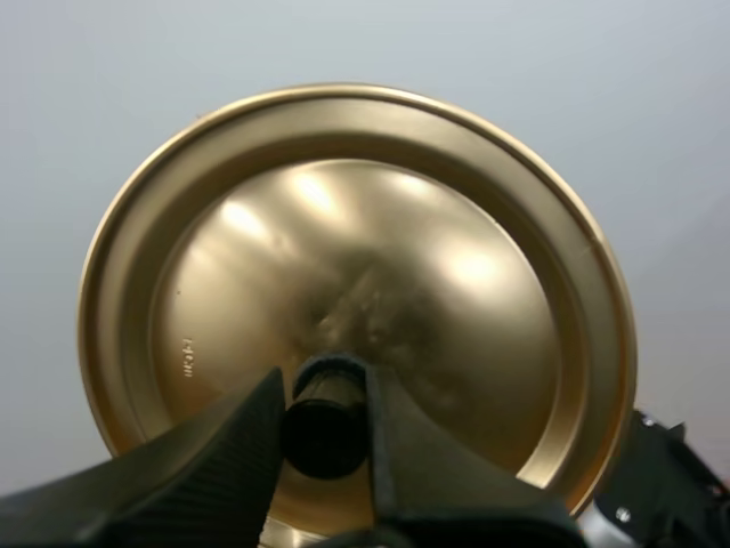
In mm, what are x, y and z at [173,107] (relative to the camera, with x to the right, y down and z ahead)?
(-166, -137, 366)

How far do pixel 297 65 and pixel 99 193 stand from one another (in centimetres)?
20.7

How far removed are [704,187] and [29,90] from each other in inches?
24.29

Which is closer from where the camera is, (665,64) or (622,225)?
(665,64)

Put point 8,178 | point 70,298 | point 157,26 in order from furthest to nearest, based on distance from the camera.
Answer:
point 70,298, point 8,178, point 157,26

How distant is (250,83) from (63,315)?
293mm

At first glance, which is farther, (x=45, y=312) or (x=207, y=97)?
(x=45, y=312)

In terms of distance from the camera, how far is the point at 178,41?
34.7 cm

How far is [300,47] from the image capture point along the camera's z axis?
35.5cm

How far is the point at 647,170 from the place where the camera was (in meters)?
0.427

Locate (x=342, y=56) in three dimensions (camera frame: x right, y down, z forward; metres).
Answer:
(-0.025, -0.178, 0.362)

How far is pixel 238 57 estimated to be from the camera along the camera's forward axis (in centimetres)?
35.5

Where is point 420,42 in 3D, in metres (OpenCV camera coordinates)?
(0.039, -0.190, 0.364)

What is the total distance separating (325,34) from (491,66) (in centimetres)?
14.1

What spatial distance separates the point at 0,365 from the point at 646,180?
0.675 meters

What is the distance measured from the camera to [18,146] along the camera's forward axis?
369 mm

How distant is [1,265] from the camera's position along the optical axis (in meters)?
0.408

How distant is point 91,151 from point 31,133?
0.155 ft

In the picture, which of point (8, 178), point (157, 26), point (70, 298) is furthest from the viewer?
point (70, 298)

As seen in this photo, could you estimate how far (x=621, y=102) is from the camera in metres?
0.397

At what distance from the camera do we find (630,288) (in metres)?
0.483

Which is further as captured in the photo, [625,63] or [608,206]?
[608,206]

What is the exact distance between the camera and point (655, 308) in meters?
0.496
